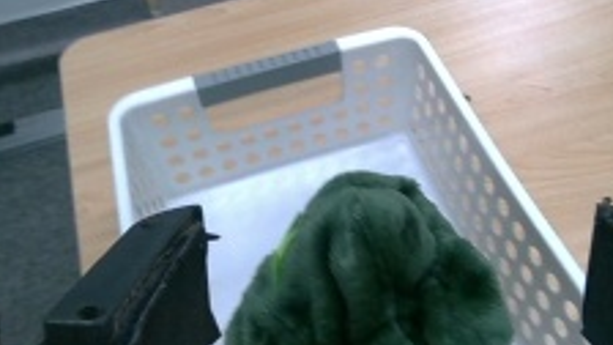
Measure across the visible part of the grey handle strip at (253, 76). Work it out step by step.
Real size ≈ 7.7 cm
Endpoints: (198, 92), (338, 53)
Size in pixels = √((338 - 198)² + (92 - 53)²) = 145 px
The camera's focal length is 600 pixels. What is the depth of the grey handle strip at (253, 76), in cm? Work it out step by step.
Depth = focal length · real size / size in pixels = 600 · 7.7 / 145 = 31.9 cm
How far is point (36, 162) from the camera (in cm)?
116.0
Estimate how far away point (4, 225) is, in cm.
107.7
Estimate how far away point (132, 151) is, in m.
0.300
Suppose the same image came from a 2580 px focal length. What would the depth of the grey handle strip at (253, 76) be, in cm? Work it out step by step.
Depth = focal length · real size / size in pixels = 2580 · 7.7 / 145 = 137.0 cm
